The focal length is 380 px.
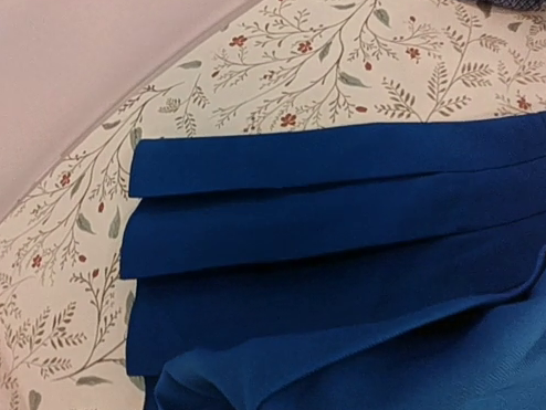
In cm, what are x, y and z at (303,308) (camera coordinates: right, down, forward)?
(2.1, 7.1, 25.1)

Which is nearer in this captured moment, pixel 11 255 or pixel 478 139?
pixel 478 139

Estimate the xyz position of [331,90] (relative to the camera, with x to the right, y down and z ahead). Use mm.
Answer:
(52, -103, 324)

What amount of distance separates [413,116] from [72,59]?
0.334 metres

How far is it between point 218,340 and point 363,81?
0.816 feet

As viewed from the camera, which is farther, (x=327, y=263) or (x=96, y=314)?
(x=96, y=314)

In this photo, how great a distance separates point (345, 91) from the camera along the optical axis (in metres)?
0.320

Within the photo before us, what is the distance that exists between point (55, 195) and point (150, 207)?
0.138 metres

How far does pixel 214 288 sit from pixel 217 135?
0.139m

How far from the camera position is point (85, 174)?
35.8cm

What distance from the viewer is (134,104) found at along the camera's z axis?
37.8 cm

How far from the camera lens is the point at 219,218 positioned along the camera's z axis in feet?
0.951

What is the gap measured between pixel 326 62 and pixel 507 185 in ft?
0.646

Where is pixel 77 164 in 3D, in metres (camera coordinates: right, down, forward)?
(-0.209, -0.043, 0.367)

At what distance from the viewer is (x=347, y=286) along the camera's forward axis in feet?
0.817

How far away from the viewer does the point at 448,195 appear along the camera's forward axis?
0.837ft

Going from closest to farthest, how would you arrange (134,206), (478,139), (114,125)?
(478,139)
(134,206)
(114,125)

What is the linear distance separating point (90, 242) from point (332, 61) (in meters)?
0.285

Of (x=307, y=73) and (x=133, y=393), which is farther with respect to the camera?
(x=307, y=73)

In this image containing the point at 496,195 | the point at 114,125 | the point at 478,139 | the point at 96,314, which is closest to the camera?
the point at 496,195

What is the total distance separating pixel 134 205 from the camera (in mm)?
327

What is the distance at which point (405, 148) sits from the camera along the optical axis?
11.06 inches

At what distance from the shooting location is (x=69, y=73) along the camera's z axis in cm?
33.7
